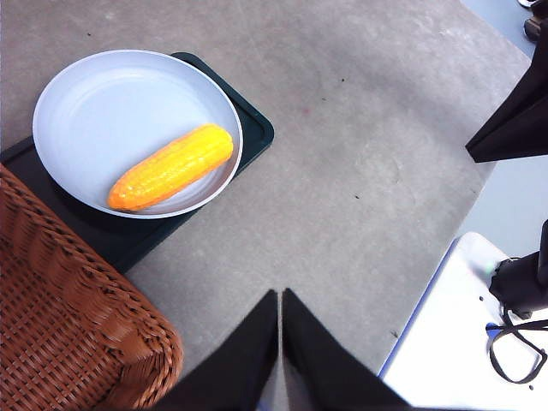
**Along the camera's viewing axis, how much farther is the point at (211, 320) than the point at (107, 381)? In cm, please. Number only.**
5.3

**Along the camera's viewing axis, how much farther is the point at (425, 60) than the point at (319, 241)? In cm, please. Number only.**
21.0

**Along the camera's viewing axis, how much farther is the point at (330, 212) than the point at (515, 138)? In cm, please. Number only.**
25.5

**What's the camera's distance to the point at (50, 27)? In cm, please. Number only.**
46.4

